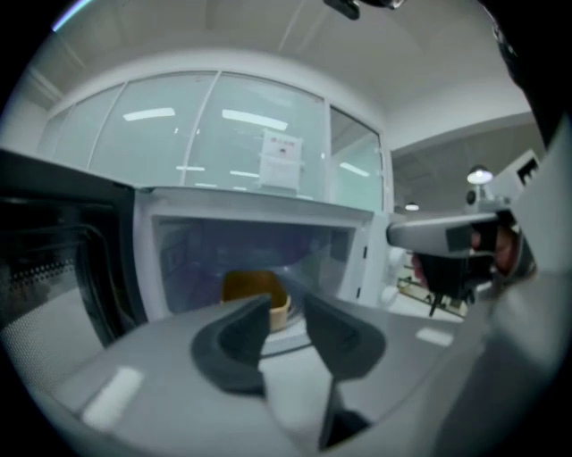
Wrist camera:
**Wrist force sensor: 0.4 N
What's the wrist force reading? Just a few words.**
0.4 N

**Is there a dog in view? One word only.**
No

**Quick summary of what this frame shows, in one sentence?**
A wrist or gripper camera looks past two dark gripper fingers into an open microwave with a yellowish-brown container inside, with glass panels behind it.

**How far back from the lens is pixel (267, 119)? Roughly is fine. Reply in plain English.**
Pixel (267, 119) sits 90 cm from the camera.

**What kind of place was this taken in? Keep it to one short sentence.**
It's an indoor room with white walls, glass panels and ceiling lights.

